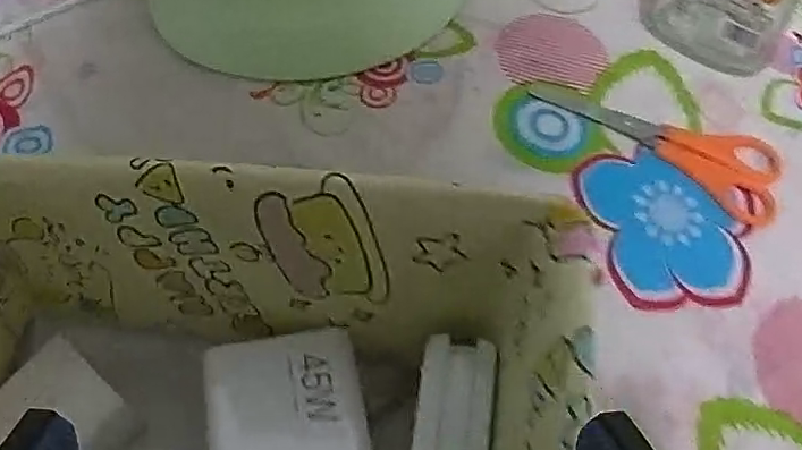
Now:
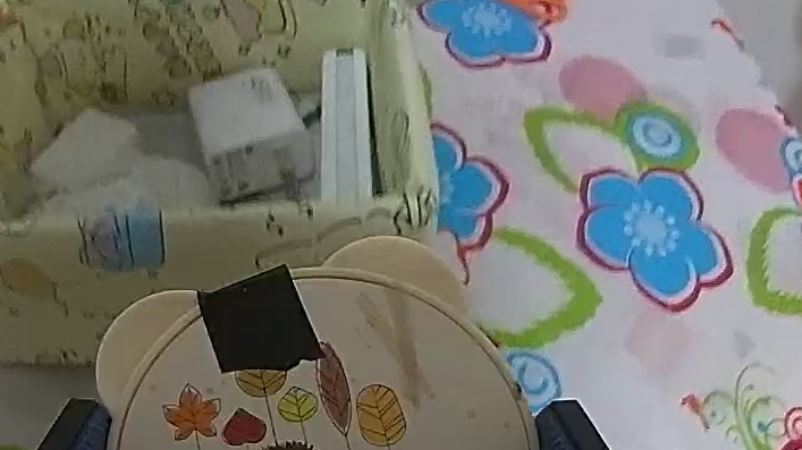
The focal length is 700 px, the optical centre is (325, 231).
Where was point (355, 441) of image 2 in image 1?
out of view
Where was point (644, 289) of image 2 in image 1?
out of view
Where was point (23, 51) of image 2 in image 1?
out of view
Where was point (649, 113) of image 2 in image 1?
out of view
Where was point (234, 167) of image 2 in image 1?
out of view
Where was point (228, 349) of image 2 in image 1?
out of view
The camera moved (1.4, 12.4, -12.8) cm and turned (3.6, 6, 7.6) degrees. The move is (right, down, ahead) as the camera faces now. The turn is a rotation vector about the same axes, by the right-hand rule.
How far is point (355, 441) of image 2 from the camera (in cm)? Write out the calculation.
Match in image 1: out of view, so can't triangulate
Depth by eye ≈ 11.2 cm
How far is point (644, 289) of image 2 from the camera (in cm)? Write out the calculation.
Match in image 1: out of view, so can't triangulate
Depth by eye ≈ 29.1 cm
